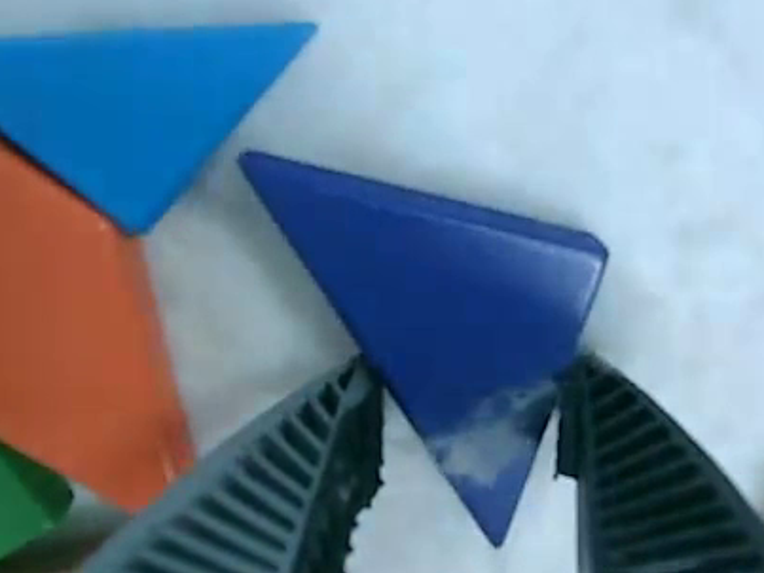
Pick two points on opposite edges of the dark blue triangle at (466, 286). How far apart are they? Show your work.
Real span: about 2.9 cm
Edge pixels: (365, 354), (557, 226)
Apparent span = sqrt((557 - 365)^2 + (354 - 226)^2) = 231 px
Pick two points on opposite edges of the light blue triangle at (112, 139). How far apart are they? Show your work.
Real span: about 2.2 cm
Edge pixels: (108, 31), (116, 225)
Apparent span = sqrt((116 - 108)^2 + (225 - 31)^2) = 194 px
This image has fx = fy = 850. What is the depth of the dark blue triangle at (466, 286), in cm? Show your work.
Distance from the camera = focal length * real span / apparent span = 850 * 2.9 / 231 = 10.7 cm
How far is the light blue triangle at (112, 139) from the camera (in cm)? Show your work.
Distance from the camera = focal length * real span / apparent span = 850 * 2.2 / 194 = 9.6 cm
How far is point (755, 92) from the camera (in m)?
0.107
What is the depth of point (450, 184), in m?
0.109
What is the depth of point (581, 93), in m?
0.106
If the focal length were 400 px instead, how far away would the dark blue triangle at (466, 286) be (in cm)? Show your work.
Distance from the camera = focal length * real span / apparent span = 400 * 2.9 / 231 = 5.0 cm
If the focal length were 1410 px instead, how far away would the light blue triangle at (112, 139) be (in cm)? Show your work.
Distance from the camera = focal length * real span / apparent span = 1410 * 2.2 / 194 = 16.0 cm
